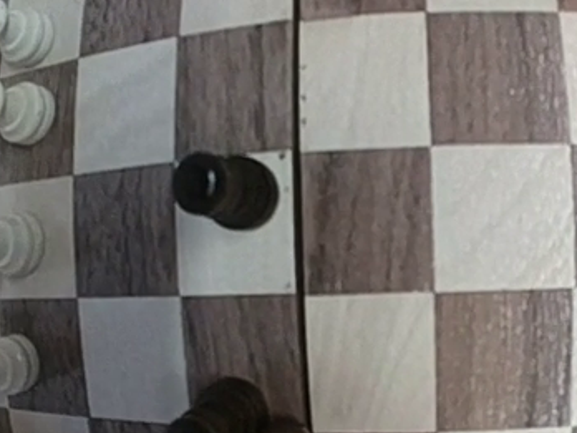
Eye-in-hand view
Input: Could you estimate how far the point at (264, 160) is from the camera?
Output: 12.3 centimeters
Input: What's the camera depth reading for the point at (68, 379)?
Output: 13.5 centimeters
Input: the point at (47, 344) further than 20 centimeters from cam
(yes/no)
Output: No
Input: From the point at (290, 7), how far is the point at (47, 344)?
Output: 10.3 centimeters
